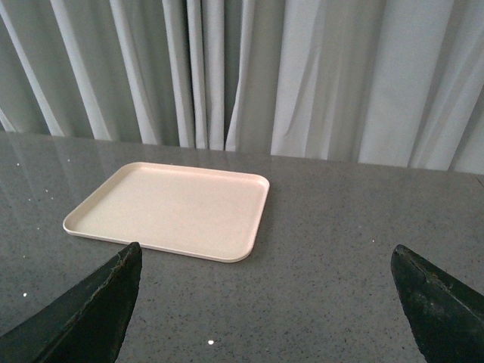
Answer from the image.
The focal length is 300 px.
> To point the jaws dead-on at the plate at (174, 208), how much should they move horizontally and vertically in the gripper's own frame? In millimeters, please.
128 mm left; 229 mm down
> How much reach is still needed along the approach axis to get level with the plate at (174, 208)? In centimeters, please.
36.0 cm
